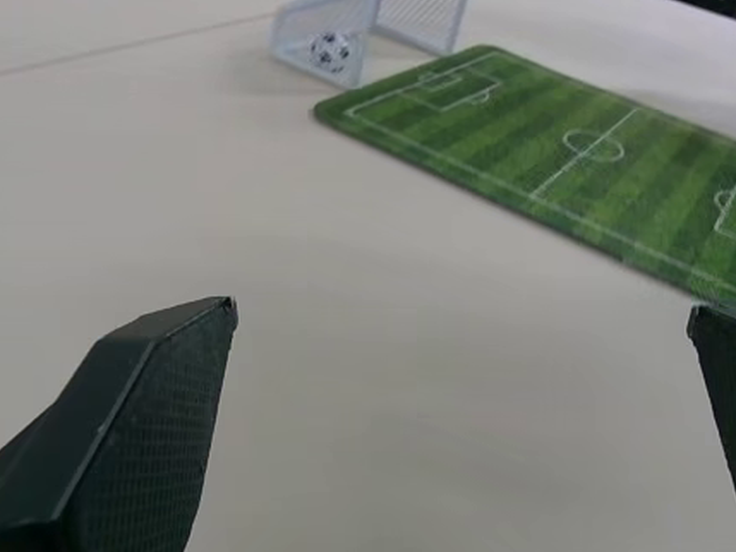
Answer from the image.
<question>So how far is the spot at pixel (x=88, y=412) from the tiny black-and-white soccer ball located at (x=326, y=47), in meters?</question>
<answer>0.332 m</answer>
<question>So how far is the spot at pixel (x=585, y=155) from the spot at pixel (x=134, y=396), in meters?</question>
<answer>0.309 m</answer>
<question>The tiny black-and-white soccer ball located at (x=326, y=47): how much farther than the spot at pixel (x=88, y=412), in meters?</question>
<answer>0.302 m</answer>
<question>From where this photo was taken, how far away is the spot at pixel (x=585, y=155), in meters?</question>
<answer>0.337 m</answer>
<question>Depth estimate for the spot at pixel (x=289, y=71), please. (in meters)</question>
<answer>0.371 m</answer>
<question>Camera-to-spot at pixel (x=134, y=396) range, in meters?</question>
<answer>0.069 m</answer>
<question>depth of the spot at pixel (x=319, y=126)
(in meters)</question>
<answer>0.322 m</answer>
